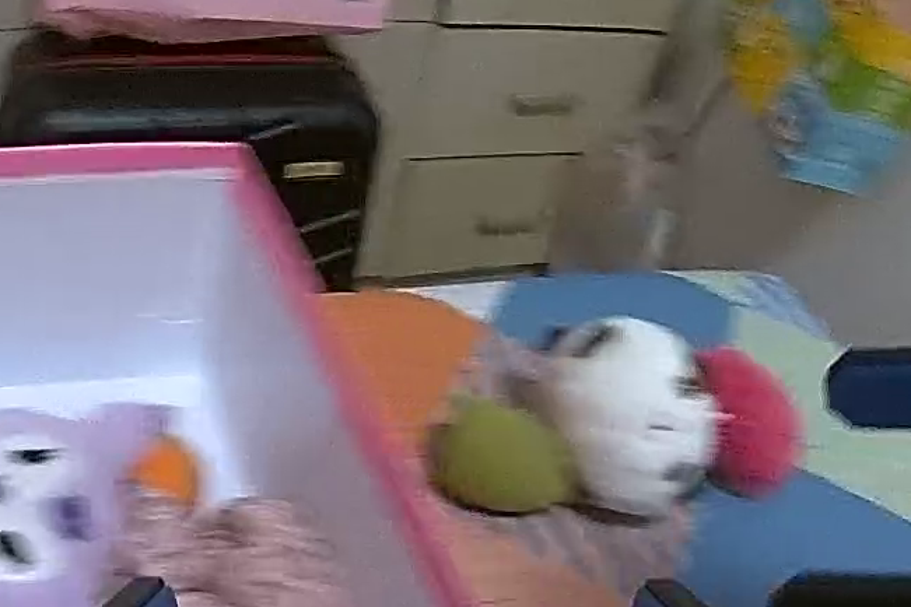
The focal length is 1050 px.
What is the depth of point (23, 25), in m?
0.988
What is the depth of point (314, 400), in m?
0.312
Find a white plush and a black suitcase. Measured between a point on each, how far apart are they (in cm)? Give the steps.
White plush: at (627, 396), depth ≈ 38.7 cm
Black suitcase: at (293, 100), depth ≈ 93.8 cm
Difference across the image ≈ 30.8 cm
Depth difference = 93.8 - 38.7 = 55.1 cm
Straight-line distance = √(difference across the image² + depth difference²) = √(30.8² + 55.1²) = 63.1 cm
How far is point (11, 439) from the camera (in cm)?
29.7
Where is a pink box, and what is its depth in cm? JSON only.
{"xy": [4, 276], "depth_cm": 36.7}
